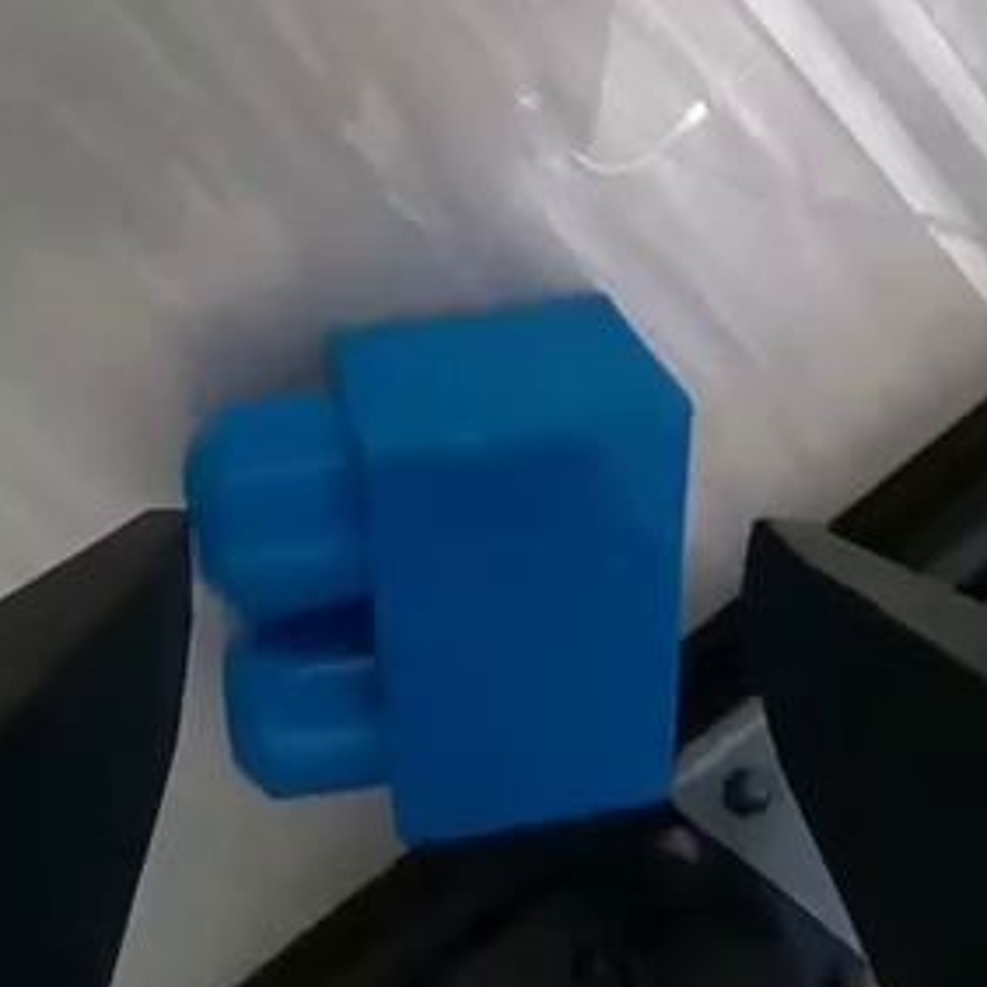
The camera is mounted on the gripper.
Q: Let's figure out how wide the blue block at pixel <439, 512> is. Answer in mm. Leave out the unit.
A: 54
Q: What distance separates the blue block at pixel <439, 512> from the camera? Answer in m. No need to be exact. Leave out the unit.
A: 0.13
